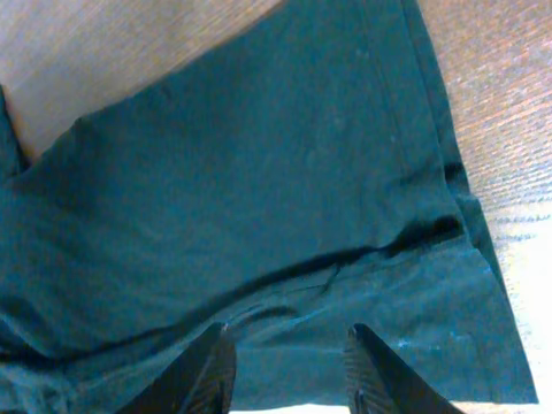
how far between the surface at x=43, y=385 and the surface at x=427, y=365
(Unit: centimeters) approx. 37.9 cm
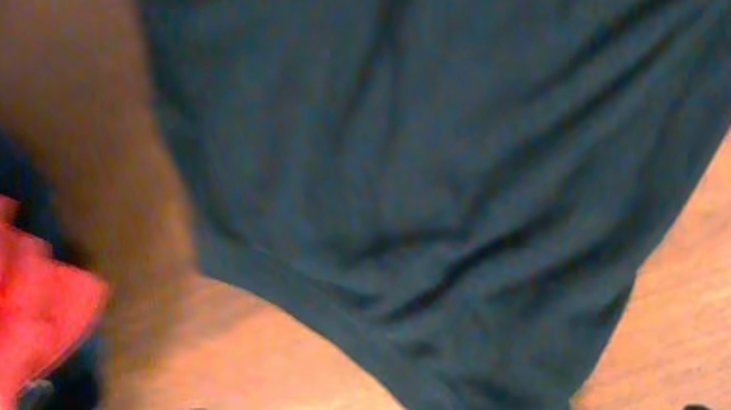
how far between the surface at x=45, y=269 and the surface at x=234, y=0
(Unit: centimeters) approx. 15.6 cm
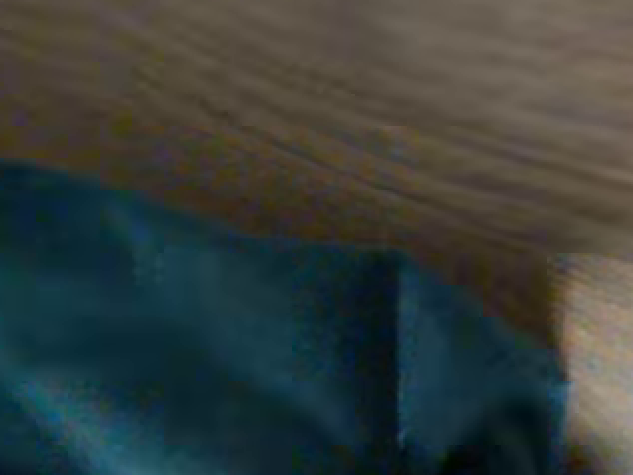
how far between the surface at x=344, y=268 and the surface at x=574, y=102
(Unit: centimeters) approx. 5.9 cm
